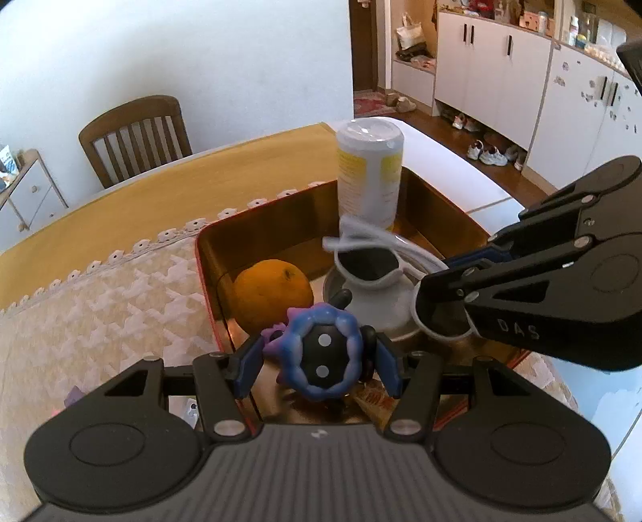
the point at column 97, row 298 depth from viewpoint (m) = 0.249
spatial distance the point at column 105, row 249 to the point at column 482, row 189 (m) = 0.465
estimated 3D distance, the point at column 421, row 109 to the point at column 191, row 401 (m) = 2.805
